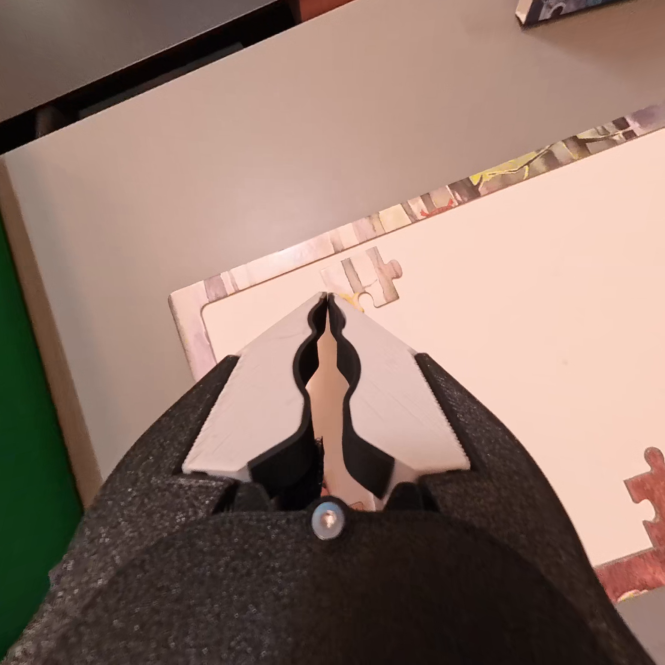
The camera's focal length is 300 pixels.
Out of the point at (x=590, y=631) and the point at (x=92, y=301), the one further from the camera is the point at (x=92, y=301).
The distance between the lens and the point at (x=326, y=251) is 165 mm.
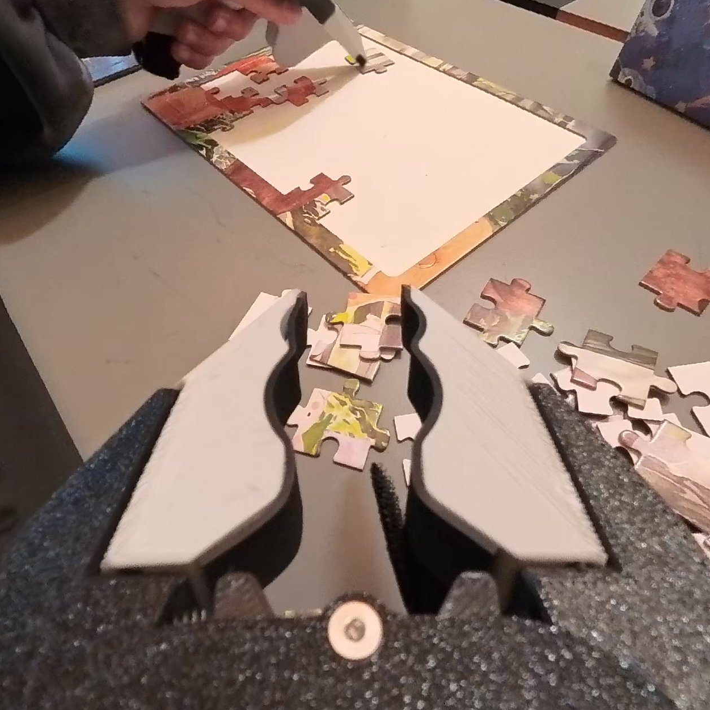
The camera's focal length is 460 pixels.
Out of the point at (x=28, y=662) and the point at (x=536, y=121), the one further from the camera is the point at (x=536, y=121).
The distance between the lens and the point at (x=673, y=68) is 307 mm.
